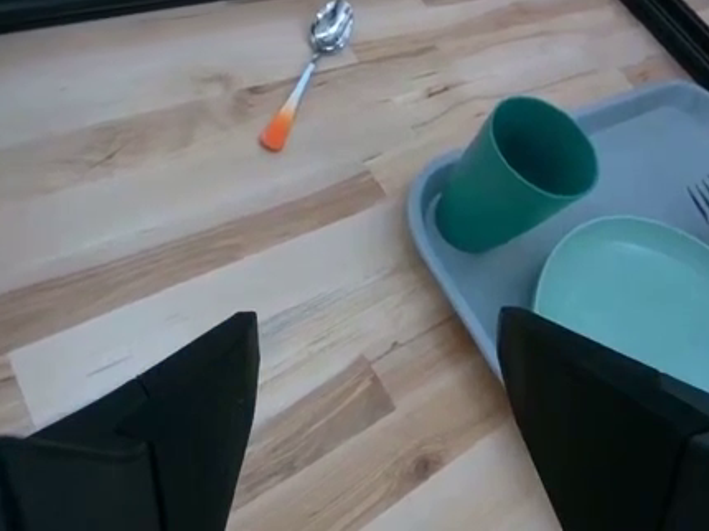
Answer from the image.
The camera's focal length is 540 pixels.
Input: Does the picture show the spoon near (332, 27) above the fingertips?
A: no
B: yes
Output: B
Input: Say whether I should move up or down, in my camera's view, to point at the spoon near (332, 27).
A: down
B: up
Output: B
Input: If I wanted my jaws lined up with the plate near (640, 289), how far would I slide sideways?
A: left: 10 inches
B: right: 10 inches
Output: B
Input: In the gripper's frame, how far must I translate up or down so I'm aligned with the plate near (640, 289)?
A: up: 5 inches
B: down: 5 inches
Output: B
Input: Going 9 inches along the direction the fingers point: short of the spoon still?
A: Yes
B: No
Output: A
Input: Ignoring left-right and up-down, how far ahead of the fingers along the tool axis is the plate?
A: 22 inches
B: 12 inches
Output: B
